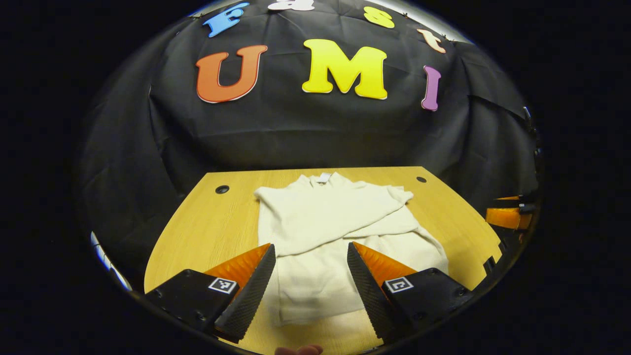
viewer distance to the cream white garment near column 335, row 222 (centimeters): 34.4
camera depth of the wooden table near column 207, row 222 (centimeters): 33.6
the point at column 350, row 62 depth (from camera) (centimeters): 42.4
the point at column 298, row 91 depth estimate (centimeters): 48.3
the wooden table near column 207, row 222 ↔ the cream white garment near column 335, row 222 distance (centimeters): 33.5
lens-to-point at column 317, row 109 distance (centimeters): 53.0
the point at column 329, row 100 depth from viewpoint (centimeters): 51.5
